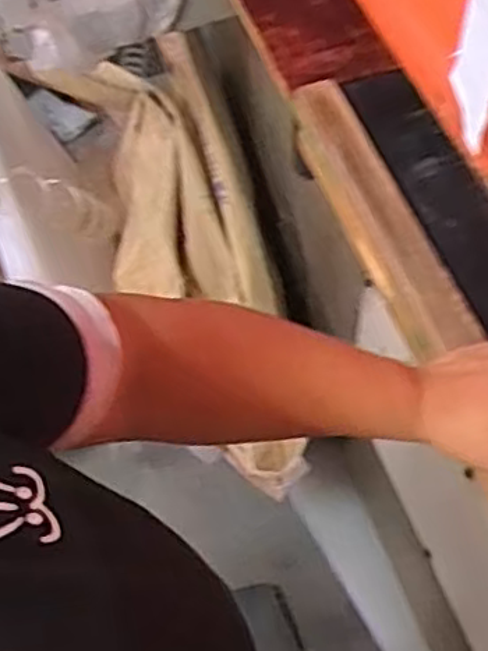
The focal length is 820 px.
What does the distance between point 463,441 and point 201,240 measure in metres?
0.799

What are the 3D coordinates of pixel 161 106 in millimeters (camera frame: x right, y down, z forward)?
(-136, -355, 1357)

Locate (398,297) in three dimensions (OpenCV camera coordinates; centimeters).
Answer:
(11.8, -2.1, 64.0)

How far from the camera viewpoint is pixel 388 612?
137.7cm

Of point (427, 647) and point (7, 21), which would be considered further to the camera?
point (427, 647)

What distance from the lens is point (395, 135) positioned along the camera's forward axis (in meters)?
0.709

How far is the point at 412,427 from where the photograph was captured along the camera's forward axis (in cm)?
50.3

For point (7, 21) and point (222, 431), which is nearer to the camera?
point (222, 431)

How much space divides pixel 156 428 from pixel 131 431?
1.5 centimetres

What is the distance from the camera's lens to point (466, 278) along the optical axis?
26.58 inches

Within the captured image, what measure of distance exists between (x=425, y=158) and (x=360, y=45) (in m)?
0.163

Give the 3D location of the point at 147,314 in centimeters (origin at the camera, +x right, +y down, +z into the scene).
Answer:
(-5.1, -0.6, 43.3)

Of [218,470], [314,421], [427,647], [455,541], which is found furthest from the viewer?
[218,470]

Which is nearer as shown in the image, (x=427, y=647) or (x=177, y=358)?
(x=177, y=358)

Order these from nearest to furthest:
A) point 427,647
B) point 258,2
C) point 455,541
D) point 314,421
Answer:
1. point 314,421
2. point 258,2
3. point 455,541
4. point 427,647

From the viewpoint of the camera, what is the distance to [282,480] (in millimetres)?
1219

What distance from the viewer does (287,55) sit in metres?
0.784

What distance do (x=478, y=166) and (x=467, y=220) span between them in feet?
0.180

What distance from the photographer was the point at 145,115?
4.492ft

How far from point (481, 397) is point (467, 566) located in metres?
0.606

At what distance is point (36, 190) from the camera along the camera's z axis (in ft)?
3.688

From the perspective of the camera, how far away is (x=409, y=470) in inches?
42.16

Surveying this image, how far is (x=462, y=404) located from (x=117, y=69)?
3.935ft
